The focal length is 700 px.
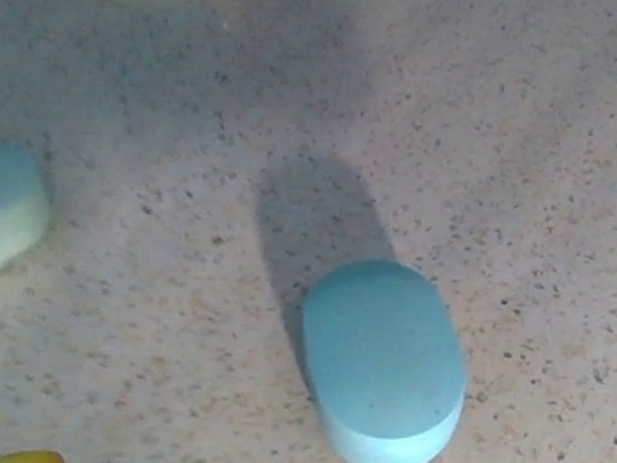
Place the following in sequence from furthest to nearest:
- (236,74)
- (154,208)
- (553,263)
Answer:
(236,74), (154,208), (553,263)

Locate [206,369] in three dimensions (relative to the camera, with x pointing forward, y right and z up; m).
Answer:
(0.211, -0.030, -0.041)

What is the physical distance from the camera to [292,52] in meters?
0.334

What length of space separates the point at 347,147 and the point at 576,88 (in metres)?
0.114

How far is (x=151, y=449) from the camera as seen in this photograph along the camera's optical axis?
19.4 centimetres

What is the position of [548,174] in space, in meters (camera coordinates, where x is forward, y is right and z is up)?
(0.265, 0.094, 0.023)

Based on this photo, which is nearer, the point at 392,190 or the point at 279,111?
the point at 392,190

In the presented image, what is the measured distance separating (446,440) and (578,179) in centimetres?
13.3

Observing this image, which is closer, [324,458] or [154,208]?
[324,458]

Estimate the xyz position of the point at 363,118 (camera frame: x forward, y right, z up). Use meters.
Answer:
(0.295, 0.024, 0.048)

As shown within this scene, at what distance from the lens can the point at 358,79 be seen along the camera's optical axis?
316mm

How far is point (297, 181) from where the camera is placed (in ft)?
0.881

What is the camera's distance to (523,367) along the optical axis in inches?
8.00

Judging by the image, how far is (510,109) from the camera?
11.69 inches

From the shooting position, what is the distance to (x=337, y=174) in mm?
270

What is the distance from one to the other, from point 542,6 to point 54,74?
24.5 centimetres

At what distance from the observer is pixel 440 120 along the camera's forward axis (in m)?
0.292

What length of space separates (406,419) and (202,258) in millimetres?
103

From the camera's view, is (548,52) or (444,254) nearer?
(444,254)

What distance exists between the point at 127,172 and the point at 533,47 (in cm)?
19.9

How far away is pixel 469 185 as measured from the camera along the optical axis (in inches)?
10.34

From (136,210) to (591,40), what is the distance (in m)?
0.234

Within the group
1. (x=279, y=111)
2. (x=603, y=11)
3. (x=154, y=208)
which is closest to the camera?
(x=154, y=208)
